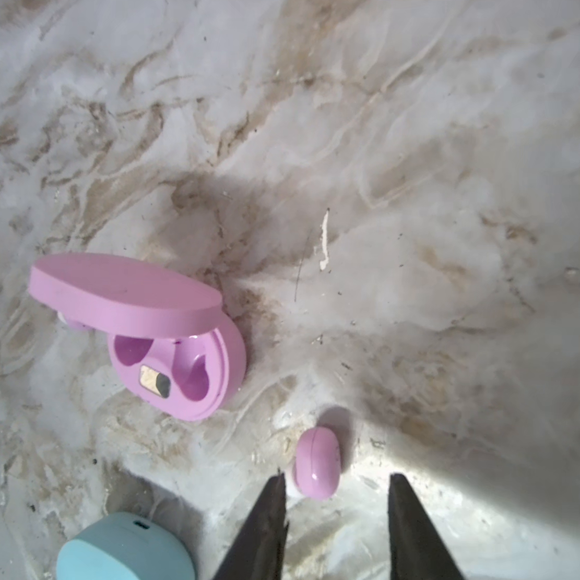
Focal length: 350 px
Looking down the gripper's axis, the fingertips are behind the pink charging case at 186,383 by 40 mm.
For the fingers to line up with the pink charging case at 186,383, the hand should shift 53 mm left.
